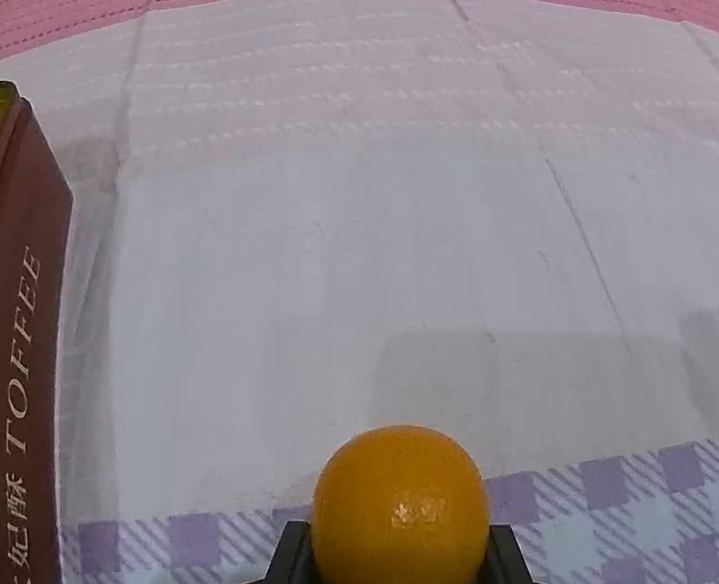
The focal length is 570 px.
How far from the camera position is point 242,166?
184 mm

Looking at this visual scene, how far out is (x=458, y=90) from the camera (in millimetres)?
212

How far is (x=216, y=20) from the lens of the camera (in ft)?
0.798

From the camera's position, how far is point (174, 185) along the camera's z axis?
7.10 inches

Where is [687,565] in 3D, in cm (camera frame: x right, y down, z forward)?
(8.4, 6.6, 11.3)

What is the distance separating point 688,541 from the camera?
0.117 metres

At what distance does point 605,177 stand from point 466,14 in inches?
4.62

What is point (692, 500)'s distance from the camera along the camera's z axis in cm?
12.3

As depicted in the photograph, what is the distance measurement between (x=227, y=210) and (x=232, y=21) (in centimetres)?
12.6

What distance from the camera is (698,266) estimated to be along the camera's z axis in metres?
0.168

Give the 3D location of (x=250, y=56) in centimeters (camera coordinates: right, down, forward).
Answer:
(-4.7, -10.2, 22.4)

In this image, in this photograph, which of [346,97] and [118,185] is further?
[346,97]

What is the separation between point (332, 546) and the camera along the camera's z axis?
9.4cm

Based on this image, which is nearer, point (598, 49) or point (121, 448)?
point (121, 448)

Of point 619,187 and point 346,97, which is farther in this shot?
point 346,97

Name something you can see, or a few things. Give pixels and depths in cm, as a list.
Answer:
- cloth (357, 212): 17.3 cm
- open maroon toffee tin (4, 414): 10.7 cm

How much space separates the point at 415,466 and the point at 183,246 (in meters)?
0.104

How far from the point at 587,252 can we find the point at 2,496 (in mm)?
172
